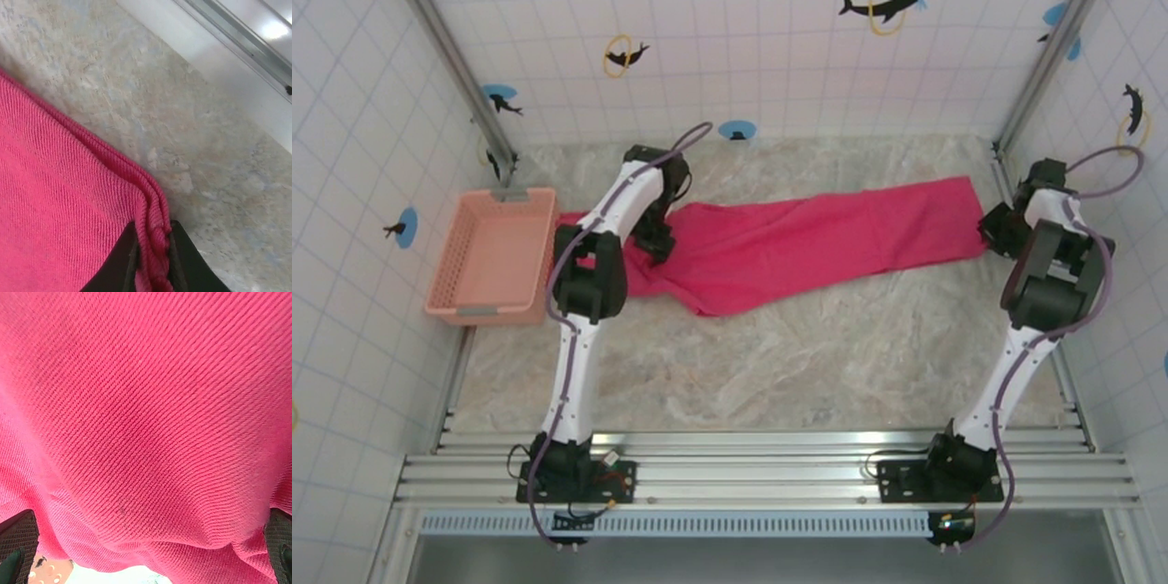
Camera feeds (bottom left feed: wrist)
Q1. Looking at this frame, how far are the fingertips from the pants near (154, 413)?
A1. About 46 millimetres.

